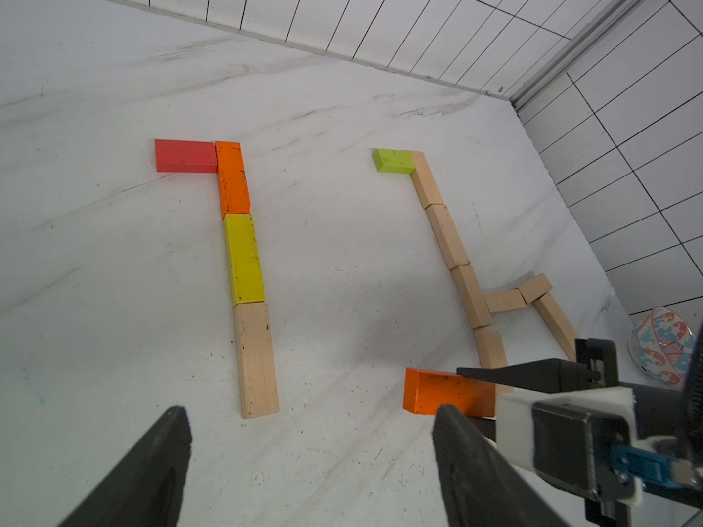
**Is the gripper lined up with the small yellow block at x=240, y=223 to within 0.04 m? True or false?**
false

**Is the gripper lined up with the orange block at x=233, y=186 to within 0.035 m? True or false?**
false

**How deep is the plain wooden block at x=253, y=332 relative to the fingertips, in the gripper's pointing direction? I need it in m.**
0.165 m

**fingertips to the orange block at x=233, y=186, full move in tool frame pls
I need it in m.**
left 0.075 m / down 0.031 m / forward 0.274 m

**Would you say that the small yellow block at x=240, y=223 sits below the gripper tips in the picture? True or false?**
false

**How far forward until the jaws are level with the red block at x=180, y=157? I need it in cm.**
27.8 cm

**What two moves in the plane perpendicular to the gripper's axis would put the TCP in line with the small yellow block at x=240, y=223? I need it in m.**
left 0.065 m / down 0.057 m

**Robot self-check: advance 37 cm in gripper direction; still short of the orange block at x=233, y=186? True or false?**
false

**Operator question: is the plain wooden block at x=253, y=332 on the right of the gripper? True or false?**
false

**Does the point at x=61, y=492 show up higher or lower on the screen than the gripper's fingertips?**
lower

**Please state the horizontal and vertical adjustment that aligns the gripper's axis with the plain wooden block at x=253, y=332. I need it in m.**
left 0.045 m / down 0.122 m

